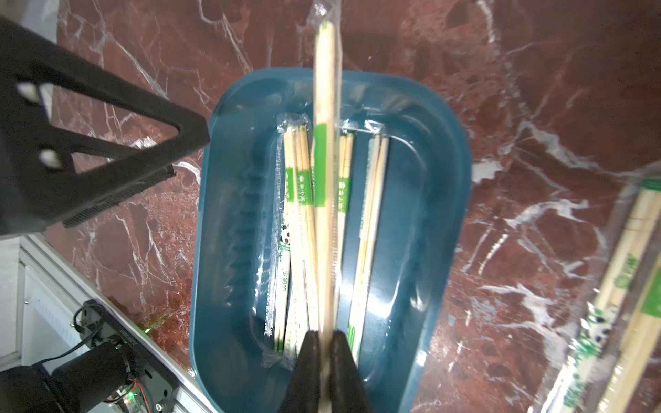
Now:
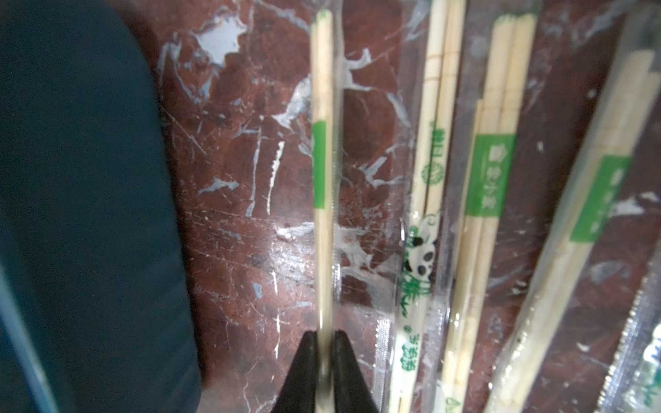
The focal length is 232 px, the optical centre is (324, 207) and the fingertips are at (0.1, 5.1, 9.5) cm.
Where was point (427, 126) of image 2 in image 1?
[625, 254]
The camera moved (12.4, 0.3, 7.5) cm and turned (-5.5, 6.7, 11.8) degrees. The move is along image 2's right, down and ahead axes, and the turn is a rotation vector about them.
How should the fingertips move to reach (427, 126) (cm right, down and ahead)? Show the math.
Same point in image 1: (625, 254)
Lens distortion: small
Without the rotation = (625, 254) rotated by (5.5, -6.7, -11.8) degrees = (562, 175)
Shift in x = 562 - 427 = 135 px
Pixels from centre = 562 - 324 = 238 px
Depth = (focal length * move right - pixels from centre * move ahead) / shift = (232 * 12.4 - 238 * 7.5) / 135 = (2876.8 - 1785) / 135 = 1091.8 / 135 = 8.1 cm
Right of the camera = (x - centre x) * depth / focal length = (427 - 324) * 8.1 / 232 = 3.6 cm
Down from the camera = (y - centre y) * depth / focal length = (126 - 207) * 8.1 / 232 = -2.8 cm
Offset = (right, down, depth) - fingertips = (3.6, -2.8, 8.1) - (0.1, 5.1, 9.5) = (3.5, -7.9, -1.4) cm
Would the fingertips close on that exact spot? no
